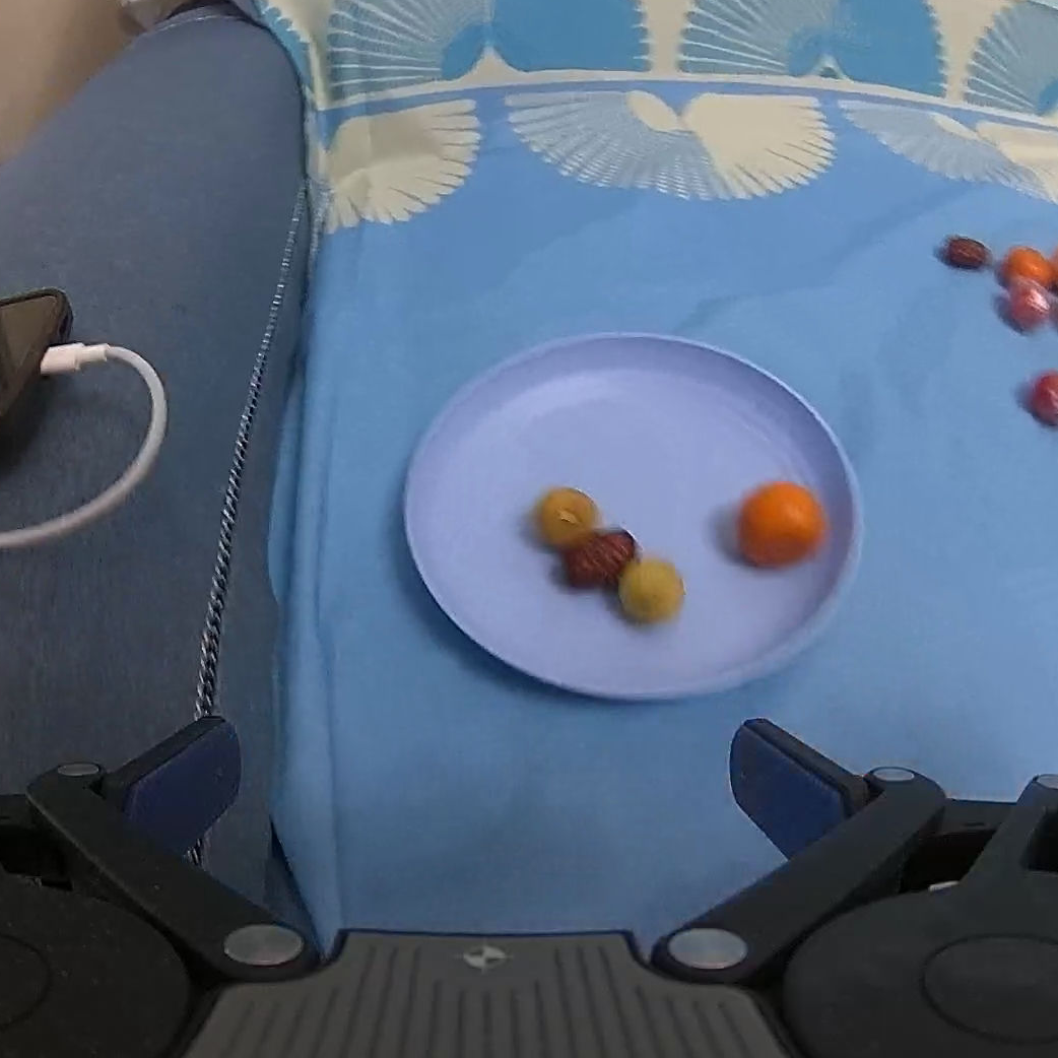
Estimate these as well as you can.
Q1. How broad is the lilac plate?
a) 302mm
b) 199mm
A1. b

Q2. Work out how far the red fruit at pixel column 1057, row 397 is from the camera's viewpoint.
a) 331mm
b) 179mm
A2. a

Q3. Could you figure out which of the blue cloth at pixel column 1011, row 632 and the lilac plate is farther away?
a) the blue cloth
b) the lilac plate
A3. b

